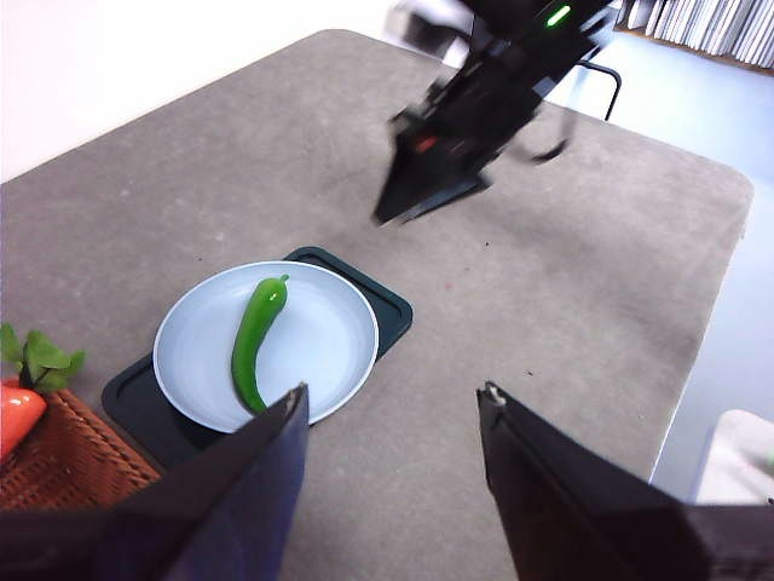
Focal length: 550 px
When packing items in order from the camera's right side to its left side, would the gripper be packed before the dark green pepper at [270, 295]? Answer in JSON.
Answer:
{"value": "yes"}
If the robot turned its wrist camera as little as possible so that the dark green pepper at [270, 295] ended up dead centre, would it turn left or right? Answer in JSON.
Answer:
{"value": "left"}
